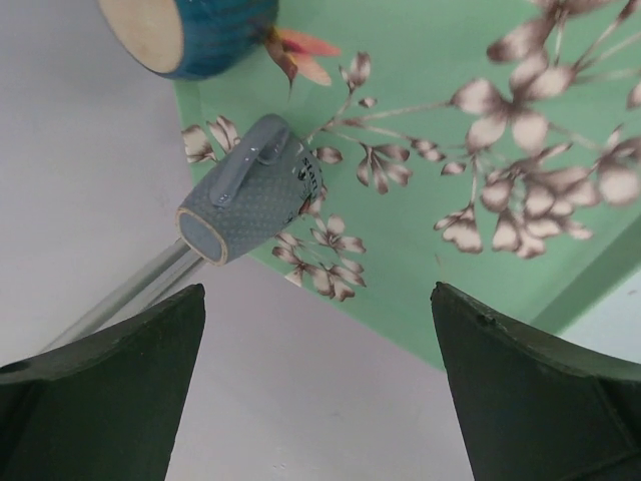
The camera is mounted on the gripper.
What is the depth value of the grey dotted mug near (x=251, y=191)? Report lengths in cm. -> 24.1 cm.
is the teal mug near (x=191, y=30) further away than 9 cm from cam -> Yep.
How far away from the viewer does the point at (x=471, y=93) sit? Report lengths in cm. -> 18.7 cm.
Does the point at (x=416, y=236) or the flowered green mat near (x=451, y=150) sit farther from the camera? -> The point at (x=416, y=236).
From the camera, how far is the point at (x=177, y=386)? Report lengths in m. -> 0.120 m.
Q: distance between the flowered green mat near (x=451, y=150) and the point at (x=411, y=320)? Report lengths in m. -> 0.167 m.
